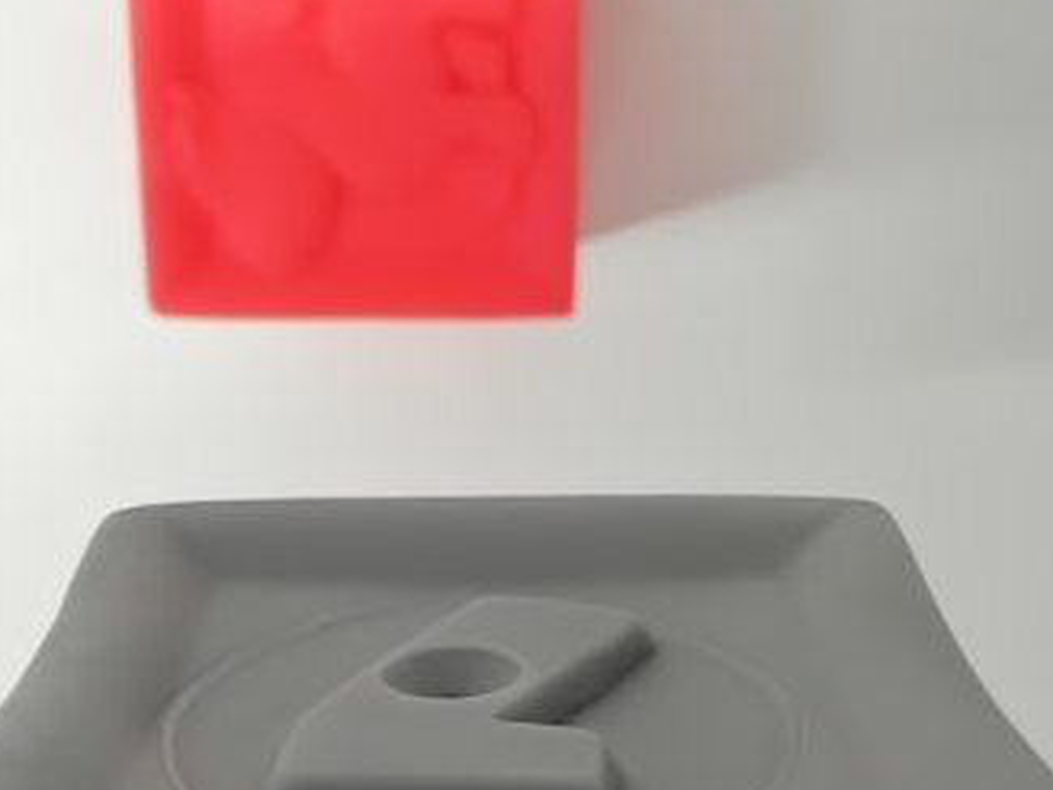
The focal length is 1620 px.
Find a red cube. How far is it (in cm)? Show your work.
Position in the image: (351, 24)
Edge pixels: (139, 88), (576, 88)
Span in pixels = 576 - 139 = 437 px
Real span ≈ 5.3 cm
Depth = focal length · real span / span in pixels = 1620 · 5.3 / 437 = 19.6 cm
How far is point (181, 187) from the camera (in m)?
0.200
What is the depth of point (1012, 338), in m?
0.258
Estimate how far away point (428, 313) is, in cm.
20.6
